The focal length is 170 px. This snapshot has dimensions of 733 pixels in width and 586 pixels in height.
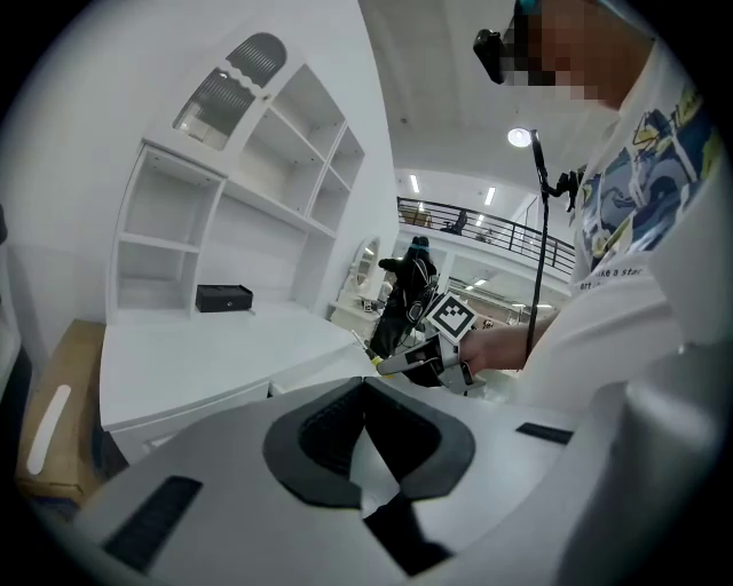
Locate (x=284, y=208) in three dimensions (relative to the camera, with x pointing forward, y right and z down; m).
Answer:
(0.646, -0.341, -0.362)

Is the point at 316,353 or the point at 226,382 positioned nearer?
the point at 226,382

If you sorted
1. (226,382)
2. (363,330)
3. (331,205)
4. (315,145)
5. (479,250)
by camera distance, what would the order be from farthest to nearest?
(479,250), (363,330), (331,205), (315,145), (226,382)

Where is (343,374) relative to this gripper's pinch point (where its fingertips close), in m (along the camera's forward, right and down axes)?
(0.625, -0.110, 0.309)

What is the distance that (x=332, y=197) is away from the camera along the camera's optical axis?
3.336ft

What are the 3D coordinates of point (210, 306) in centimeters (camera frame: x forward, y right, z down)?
(54.3, -60.8, 4.5)

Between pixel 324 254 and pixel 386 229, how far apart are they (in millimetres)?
1393

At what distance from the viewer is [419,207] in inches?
152.58

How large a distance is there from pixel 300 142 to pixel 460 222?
13.246 feet

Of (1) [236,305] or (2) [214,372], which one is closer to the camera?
(2) [214,372]

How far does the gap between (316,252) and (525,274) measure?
411.1 centimetres

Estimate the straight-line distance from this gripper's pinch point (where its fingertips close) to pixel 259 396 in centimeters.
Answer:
44.4

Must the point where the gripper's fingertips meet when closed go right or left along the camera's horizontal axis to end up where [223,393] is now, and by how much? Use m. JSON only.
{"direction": "left", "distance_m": 0.315}

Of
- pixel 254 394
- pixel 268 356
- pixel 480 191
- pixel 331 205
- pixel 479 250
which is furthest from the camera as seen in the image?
pixel 480 191

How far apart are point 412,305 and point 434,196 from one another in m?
4.151

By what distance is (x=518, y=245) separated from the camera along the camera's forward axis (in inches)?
119.67

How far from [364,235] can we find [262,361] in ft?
5.017

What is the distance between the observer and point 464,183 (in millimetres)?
3694

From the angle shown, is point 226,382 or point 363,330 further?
point 363,330

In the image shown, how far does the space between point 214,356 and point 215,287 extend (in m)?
0.418

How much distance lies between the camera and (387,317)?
148.7 centimetres

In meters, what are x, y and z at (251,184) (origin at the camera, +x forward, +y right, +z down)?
(0.638, -0.530, -0.511)

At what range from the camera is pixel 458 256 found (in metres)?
3.431

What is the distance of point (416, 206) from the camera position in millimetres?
3873

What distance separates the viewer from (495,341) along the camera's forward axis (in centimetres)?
24.2

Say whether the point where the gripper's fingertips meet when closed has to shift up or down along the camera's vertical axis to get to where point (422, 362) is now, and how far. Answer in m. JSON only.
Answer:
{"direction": "down", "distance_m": 0.055}

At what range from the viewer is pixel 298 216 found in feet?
2.388
